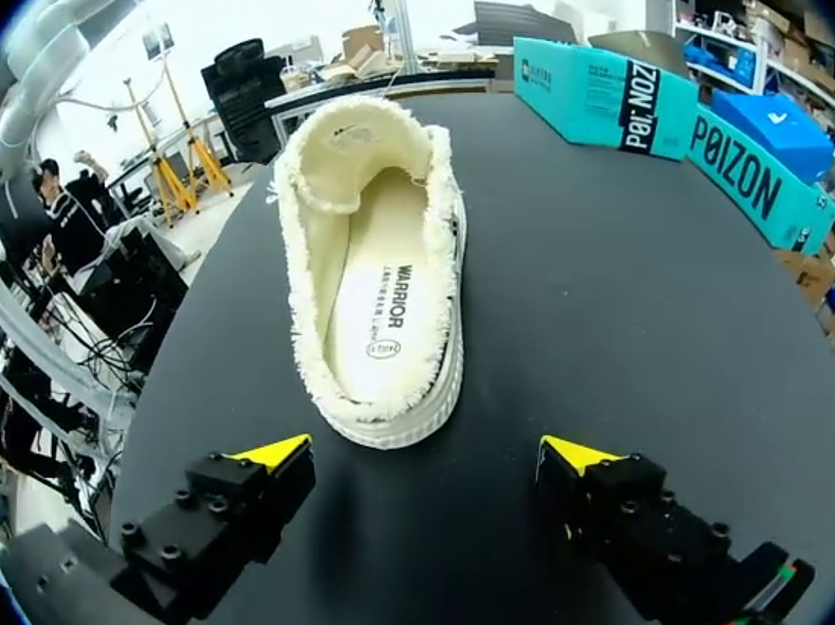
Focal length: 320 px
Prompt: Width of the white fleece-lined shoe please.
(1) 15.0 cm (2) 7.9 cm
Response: 2

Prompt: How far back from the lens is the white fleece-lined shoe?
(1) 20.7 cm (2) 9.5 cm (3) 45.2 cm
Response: 1

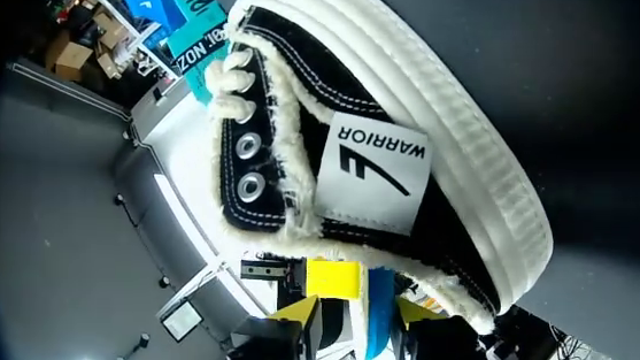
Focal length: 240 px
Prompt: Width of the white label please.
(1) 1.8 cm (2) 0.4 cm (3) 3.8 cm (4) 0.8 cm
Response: 3

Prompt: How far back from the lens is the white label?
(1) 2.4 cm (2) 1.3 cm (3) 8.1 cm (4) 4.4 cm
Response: 3

